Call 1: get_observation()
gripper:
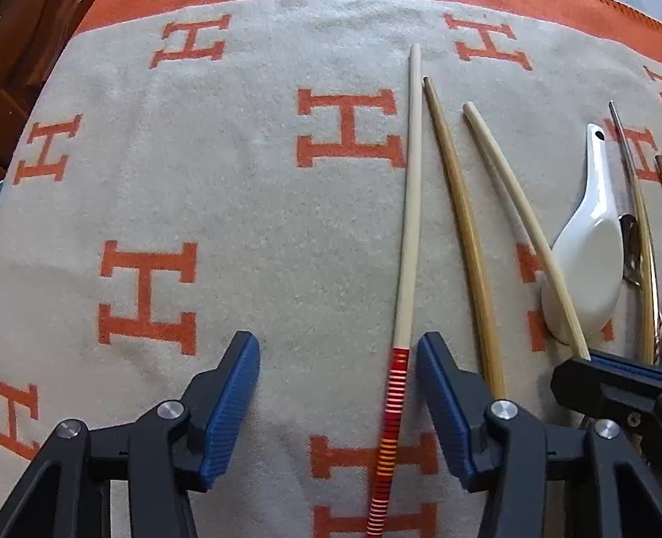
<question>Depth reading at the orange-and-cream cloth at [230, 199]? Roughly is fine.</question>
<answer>14 centimetres.</answer>
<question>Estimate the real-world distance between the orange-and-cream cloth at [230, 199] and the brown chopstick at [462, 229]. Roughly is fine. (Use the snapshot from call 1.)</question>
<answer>9 centimetres.</answer>
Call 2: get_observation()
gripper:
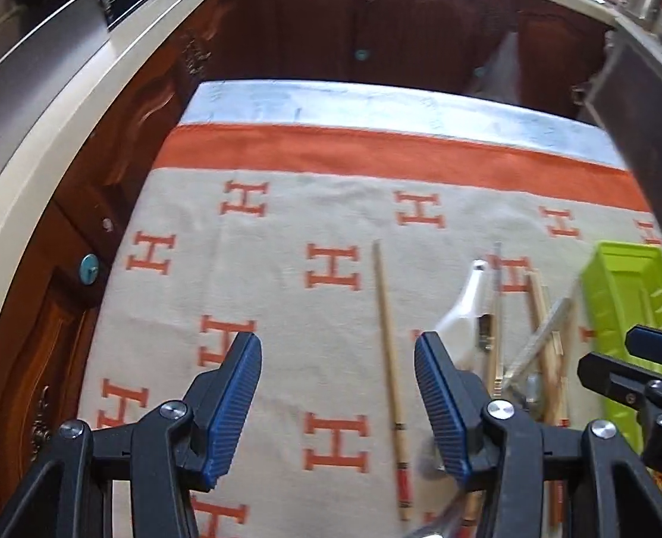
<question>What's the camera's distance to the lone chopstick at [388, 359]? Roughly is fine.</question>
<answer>28 centimetres.</answer>
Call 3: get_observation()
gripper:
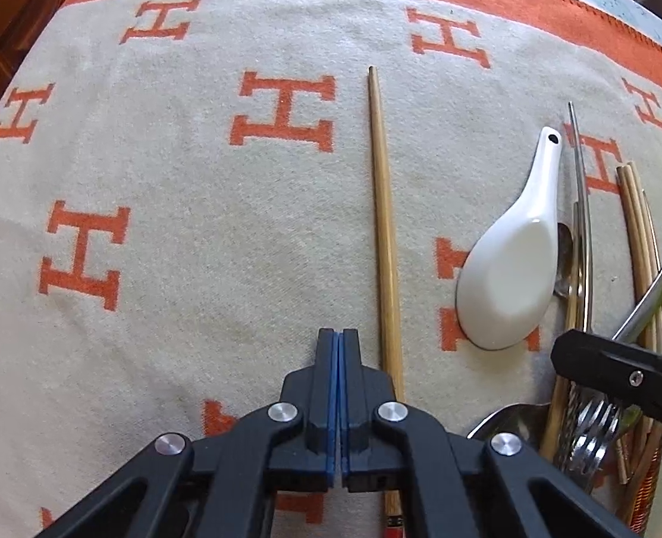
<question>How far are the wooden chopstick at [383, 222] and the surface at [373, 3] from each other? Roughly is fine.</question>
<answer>14 centimetres.</answer>
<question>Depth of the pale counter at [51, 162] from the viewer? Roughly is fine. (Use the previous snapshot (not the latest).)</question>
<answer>27 centimetres.</answer>
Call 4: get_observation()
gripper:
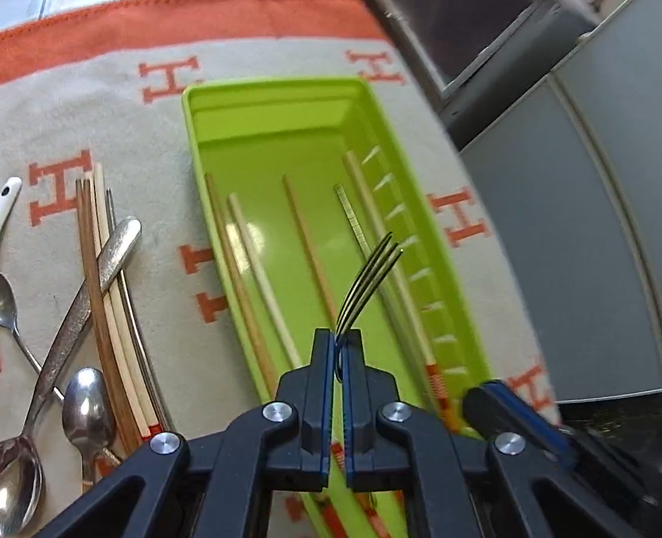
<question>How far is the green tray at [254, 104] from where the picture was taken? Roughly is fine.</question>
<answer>20 centimetres.</answer>
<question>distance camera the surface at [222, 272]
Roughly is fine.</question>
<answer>15 centimetres.</answer>
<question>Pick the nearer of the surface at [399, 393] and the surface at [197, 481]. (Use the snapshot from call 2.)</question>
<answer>The surface at [197, 481].</answer>
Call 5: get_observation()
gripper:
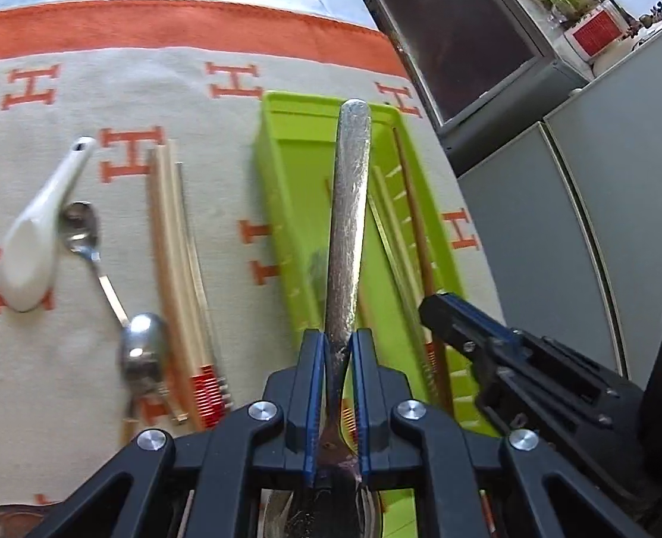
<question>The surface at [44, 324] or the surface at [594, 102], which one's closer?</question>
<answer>The surface at [44, 324].</answer>
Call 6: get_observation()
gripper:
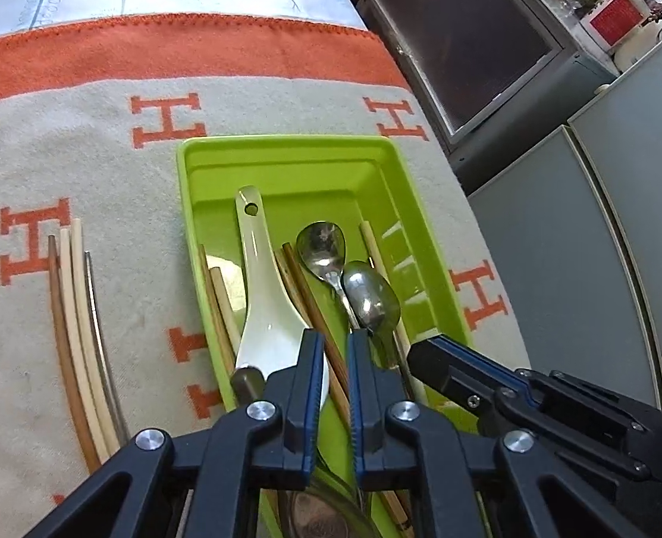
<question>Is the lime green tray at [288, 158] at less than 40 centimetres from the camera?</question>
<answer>Yep.</answer>
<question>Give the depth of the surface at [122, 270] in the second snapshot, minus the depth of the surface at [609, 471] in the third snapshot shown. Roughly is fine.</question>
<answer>19 centimetres.</answer>
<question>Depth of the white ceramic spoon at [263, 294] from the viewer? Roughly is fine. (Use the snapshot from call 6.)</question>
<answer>17 centimetres.</answer>
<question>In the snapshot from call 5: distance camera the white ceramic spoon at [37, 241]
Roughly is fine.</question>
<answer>16 centimetres.</answer>
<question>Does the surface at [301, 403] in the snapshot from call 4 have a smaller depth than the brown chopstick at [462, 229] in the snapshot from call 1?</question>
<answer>Yep.</answer>
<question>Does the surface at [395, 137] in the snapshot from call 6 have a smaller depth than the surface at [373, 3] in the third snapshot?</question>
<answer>Nope.</answer>
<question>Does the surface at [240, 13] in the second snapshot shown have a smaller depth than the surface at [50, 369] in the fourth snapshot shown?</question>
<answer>Nope.</answer>
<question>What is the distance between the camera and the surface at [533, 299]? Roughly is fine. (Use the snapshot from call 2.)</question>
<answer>31 centimetres.</answer>
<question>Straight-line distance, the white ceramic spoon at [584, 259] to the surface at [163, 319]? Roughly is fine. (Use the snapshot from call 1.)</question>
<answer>17 centimetres.</answer>
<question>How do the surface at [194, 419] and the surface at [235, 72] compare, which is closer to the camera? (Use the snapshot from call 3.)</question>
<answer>The surface at [194, 419].</answer>
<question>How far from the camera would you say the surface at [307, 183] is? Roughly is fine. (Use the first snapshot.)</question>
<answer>15 centimetres.</answer>
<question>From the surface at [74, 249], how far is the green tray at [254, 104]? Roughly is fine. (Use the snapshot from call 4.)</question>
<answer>14 centimetres.</answer>
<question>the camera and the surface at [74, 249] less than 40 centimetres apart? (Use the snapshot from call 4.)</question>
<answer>Yep.</answer>
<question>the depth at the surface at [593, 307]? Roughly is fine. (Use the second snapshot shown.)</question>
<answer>30 centimetres.</answer>
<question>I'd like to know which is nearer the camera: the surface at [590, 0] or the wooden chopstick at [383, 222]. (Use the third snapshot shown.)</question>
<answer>The wooden chopstick at [383, 222].</answer>
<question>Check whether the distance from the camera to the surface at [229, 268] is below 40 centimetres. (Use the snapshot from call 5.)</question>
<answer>Yep.</answer>
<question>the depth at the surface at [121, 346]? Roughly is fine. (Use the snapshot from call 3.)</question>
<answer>13 centimetres.</answer>
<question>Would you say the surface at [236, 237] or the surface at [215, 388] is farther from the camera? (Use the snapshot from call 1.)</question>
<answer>The surface at [236, 237].</answer>
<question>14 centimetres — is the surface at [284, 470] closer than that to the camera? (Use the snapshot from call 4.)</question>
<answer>Yep.</answer>
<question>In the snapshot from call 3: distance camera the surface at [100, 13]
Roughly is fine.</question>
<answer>17 centimetres.</answer>
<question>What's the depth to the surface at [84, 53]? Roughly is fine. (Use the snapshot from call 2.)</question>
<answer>32 centimetres.</answer>
